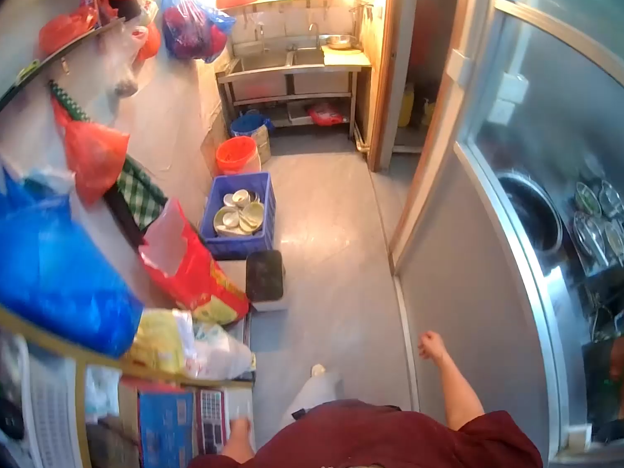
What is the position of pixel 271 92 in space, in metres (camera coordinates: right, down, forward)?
(-0.358, -1.211, 1.935)

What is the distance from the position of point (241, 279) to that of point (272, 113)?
1.538 m

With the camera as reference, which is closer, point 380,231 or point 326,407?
point 326,407

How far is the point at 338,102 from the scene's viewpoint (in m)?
2.043

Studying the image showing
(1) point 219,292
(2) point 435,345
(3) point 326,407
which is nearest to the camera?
(3) point 326,407

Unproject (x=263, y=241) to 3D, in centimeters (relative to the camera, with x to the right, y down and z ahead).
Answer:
(-27.9, 4.2, 144.3)

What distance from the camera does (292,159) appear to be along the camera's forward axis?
2050 millimetres

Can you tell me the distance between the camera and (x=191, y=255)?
0.749m

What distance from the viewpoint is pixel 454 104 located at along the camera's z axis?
2.060 ft

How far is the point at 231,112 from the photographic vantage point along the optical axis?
6.394 feet

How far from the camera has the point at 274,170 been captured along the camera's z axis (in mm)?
1996

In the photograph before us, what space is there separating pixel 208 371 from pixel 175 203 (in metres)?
0.602

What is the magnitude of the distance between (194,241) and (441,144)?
918 millimetres

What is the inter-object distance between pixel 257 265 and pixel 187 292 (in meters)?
0.695

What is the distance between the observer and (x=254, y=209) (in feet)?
5.673

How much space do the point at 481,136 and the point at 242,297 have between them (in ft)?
4.233

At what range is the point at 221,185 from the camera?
170.4cm

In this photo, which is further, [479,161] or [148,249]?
[148,249]

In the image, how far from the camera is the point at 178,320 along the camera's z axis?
57.7 centimetres

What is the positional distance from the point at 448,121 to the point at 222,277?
1053 millimetres

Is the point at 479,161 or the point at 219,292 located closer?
the point at 479,161

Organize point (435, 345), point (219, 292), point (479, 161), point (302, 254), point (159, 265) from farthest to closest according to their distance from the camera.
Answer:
point (302, 254) > point (219, 292) > point (159, 265) > point (479, 161) > point (435, 345)

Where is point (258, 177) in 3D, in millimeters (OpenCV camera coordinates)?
(-413, -434, 1920)
